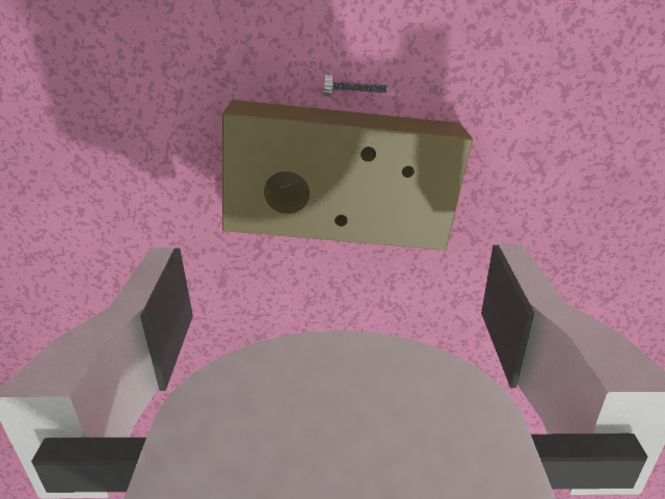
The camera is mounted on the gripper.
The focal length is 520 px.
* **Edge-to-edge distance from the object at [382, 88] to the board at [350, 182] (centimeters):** 0.5
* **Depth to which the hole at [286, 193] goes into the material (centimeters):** 1.2
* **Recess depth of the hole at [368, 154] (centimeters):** 0.7
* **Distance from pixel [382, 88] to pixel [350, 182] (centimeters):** 3.3
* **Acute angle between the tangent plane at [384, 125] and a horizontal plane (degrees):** 89
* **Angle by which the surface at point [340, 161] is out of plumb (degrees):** 90
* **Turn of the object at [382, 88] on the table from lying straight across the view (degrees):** 4
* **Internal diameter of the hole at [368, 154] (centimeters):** 0.5
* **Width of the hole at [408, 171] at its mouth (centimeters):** 0.4
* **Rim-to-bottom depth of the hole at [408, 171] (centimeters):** 0.5
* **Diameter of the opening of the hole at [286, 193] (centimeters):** 1.6
